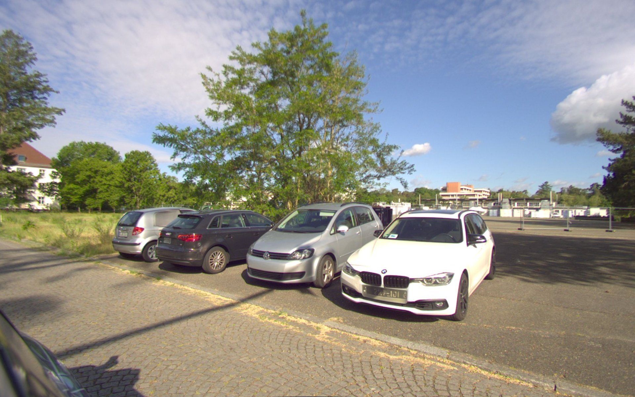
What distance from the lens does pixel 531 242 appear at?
12908 millimetres

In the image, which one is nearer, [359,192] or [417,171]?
[417,171]

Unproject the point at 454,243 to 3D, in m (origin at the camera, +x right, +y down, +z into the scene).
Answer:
(2.17, 0.69, 5.06)

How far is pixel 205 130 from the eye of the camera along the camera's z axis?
53.3 feet

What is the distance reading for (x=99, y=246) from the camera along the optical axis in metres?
11.2

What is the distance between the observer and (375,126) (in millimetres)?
16738

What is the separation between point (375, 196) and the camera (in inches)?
782

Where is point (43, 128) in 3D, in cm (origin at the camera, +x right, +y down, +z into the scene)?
(-4511, -1117, 5524)

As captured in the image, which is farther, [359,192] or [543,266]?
[359,192]

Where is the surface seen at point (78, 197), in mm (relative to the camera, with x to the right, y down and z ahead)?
(-45854, 6, 64655)

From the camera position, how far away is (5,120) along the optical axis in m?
52.5

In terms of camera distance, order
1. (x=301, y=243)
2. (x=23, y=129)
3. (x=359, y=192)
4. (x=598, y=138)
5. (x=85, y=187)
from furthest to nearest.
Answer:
(x=85, y=187), (x=23, y=129), (x=598, y=138), (x=359, y=192), (x=301, y=243)

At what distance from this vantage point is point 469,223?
569cm

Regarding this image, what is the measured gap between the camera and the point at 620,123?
3831cm

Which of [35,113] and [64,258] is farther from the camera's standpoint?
[35,113]

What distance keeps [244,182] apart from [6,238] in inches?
544

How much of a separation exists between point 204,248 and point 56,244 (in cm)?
928

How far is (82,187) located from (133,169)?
1735 centimetres

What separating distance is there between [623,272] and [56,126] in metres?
70.4

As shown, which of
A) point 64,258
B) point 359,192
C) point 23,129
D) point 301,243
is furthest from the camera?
point 23,129

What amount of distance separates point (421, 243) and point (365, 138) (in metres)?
14.4

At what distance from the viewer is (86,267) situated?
864 centimetres

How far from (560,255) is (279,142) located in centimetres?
1168
